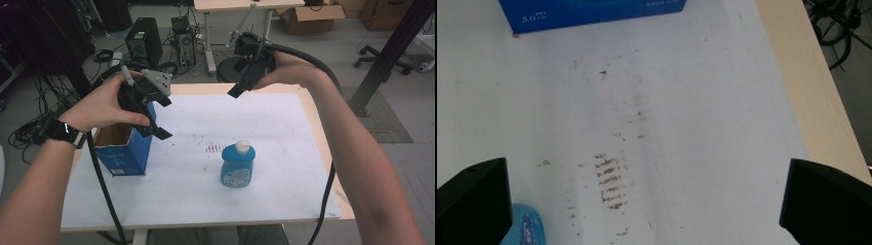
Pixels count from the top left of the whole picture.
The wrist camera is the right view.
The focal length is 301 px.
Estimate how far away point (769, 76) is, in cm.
42.2
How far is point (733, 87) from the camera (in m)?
0.42
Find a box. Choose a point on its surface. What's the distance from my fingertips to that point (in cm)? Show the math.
Where the fingertips would meet: pixel (641, 170), depth ≈ 11.2 cm
Box: pixel (595, 4), depth ≈ 39.1 cm
Ahead = object depth − fingertip depth = 39.1 − 11.2 = 27.9 cm
Right of the fingertips ≈ -3.8 cm
Down from the fingertips ≈ -20.0 cm
Total distance = √(ahead² + right² + down²) = √(27.9² + (-3.8)² + (-20.0)²) = 34.5 cm
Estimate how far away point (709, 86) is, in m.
0.41
